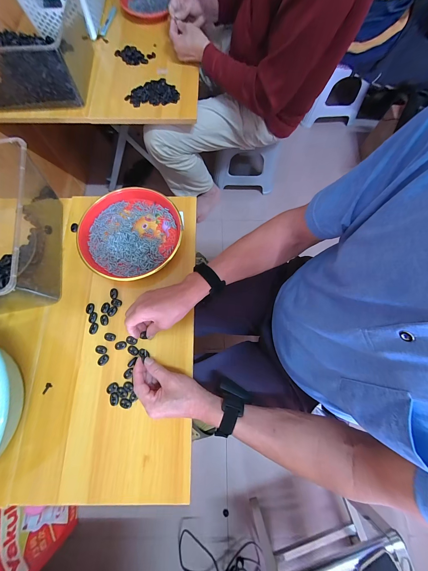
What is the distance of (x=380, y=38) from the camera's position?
0.71 meters

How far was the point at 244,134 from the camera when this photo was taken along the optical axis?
0.72m

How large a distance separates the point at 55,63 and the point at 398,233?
2.815 feet

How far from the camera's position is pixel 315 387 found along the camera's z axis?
1.169 feet

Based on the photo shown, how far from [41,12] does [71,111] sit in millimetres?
257

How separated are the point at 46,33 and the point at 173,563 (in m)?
1.62

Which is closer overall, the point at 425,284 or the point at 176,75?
the point at 425,284

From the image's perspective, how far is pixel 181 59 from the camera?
0.63m

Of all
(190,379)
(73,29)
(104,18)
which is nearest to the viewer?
(190,379)

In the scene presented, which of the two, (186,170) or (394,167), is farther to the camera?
(186,170)

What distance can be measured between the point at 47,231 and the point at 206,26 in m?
0.77

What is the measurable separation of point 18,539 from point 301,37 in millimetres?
1283

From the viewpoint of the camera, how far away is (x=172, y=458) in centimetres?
38.5

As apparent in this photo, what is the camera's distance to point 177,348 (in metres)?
0.44

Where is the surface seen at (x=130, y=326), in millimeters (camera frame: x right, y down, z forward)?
(-148, 73, 401)

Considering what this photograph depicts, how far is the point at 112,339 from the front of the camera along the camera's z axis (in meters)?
0.44

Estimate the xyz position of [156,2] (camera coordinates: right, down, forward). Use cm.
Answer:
(-17.3, -84.2, 67.4)

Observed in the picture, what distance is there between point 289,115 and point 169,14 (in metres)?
0.42

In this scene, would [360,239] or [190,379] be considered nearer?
[360,239]

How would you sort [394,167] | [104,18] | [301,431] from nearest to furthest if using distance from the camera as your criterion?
[394,167] → [301,431] → [104,18]

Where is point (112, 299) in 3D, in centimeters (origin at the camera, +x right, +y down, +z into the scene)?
(-20.8, 2.8, 46.1)

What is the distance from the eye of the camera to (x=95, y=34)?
641 mm

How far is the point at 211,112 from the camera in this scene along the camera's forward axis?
65.0 centimetres
